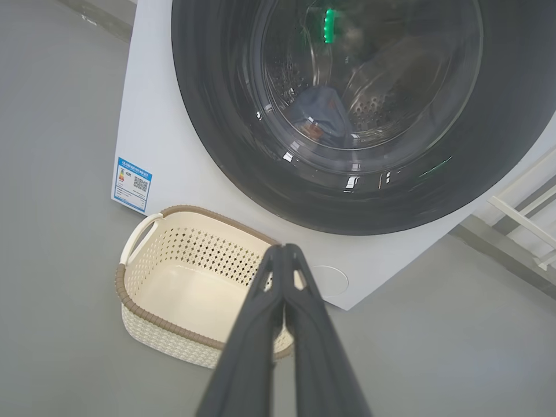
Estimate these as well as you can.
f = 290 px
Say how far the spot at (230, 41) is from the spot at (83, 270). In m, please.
0.443

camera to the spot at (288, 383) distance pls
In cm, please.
48.5

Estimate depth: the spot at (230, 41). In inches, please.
14.3

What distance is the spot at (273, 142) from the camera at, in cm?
43.4

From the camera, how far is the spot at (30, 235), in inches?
19.2

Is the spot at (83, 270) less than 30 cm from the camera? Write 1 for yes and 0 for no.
0

